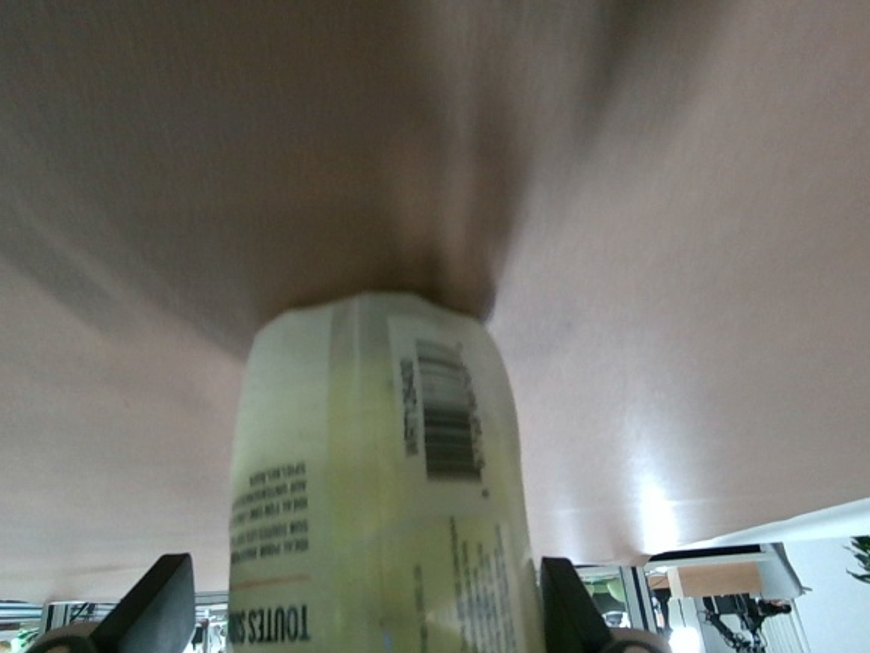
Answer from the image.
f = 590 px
What left-right and up-down translation of the end effector aligns it with the can, leaving depth alone?
A) right by 0.007 m, up by 0.037 m
B) right by 0.007 m, down by 0.037 m
A

